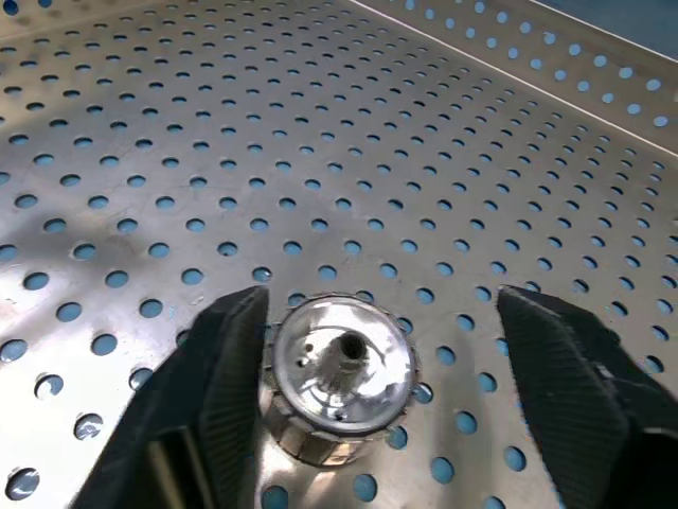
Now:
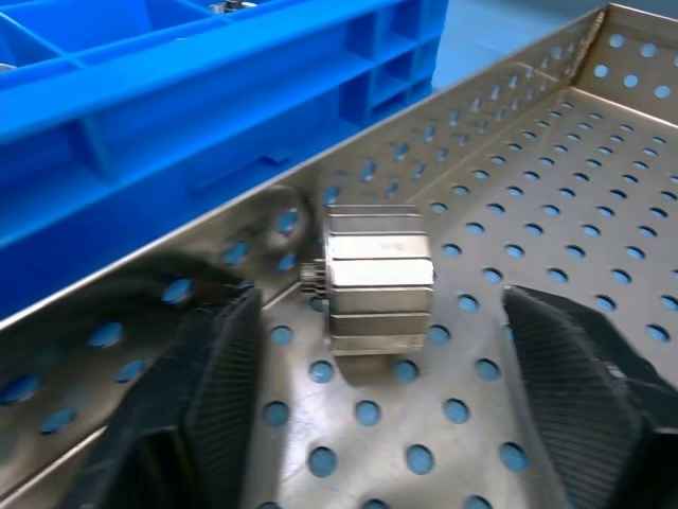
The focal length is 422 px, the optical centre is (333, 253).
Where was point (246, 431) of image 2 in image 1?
on the gripper
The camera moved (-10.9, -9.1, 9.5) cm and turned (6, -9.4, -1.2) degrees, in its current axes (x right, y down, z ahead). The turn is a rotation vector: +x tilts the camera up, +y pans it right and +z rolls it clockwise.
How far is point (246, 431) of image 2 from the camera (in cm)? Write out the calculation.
Same point in image 1: it moves with the camera, so can't triangulate
Depth ~ 8.0 cm
